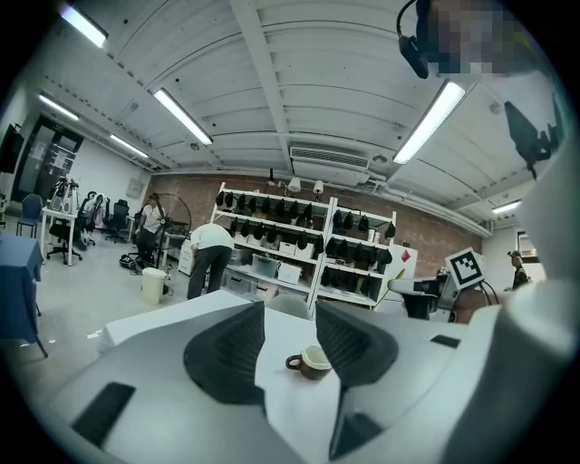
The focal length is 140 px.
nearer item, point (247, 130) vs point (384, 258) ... Point (384, 258).
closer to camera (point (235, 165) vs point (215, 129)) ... Point (215, 129).
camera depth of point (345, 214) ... 2.07 metres.
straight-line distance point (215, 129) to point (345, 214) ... 2.98 metres.
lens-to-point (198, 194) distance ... 3.49 metres.
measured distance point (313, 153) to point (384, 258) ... 2.06 metres.
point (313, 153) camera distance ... 2.13 metres.
